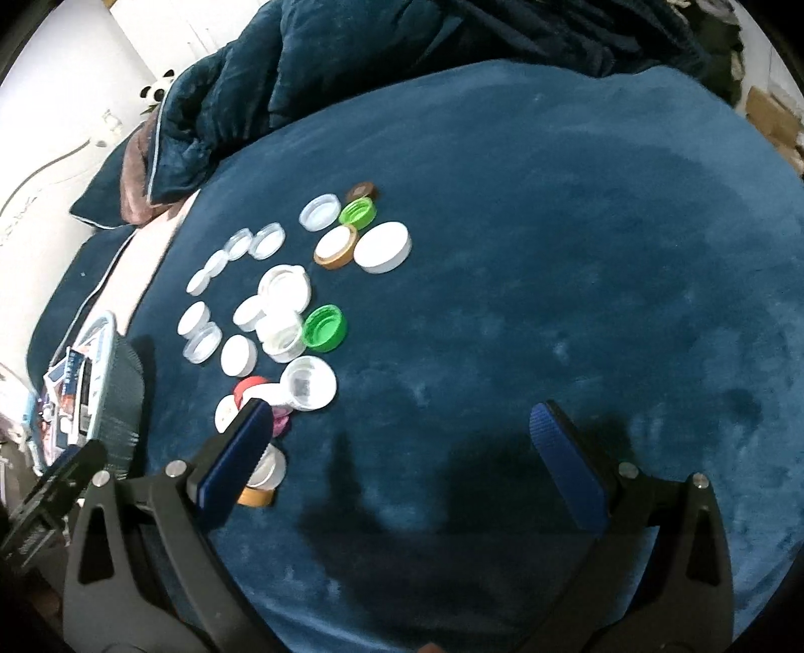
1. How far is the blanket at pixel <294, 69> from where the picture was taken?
about 42.9 cm
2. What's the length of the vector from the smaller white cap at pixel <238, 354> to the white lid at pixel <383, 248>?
about 13.2 cm
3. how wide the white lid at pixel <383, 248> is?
about 4.1 cm
